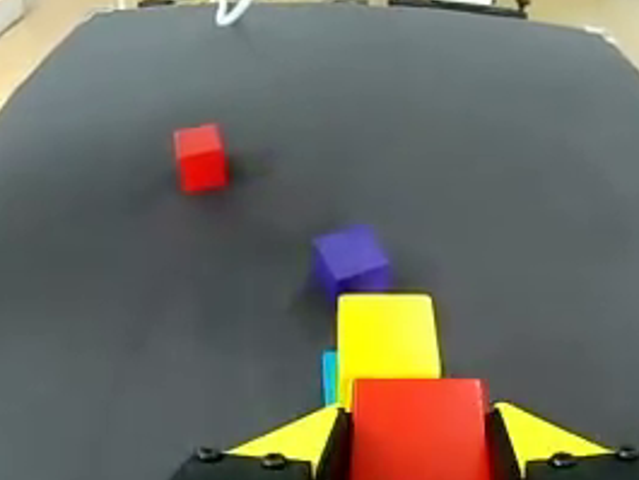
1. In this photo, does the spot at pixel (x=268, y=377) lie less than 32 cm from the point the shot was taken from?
Yes.
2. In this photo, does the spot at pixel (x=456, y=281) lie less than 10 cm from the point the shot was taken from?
No.
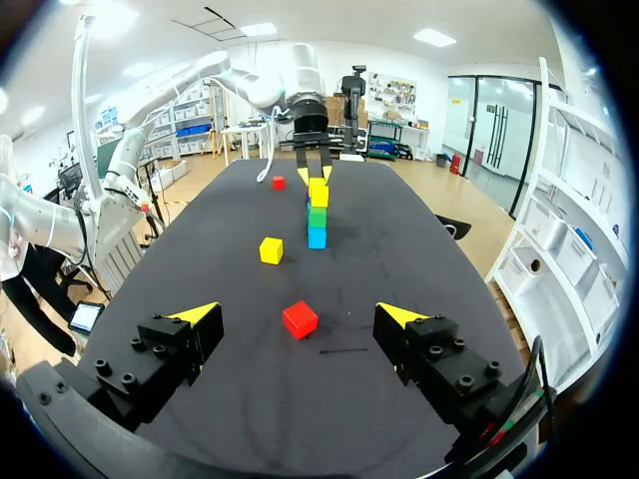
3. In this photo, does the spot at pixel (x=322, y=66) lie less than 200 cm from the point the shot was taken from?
No.
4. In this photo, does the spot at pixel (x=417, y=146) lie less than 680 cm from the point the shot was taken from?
Yes.
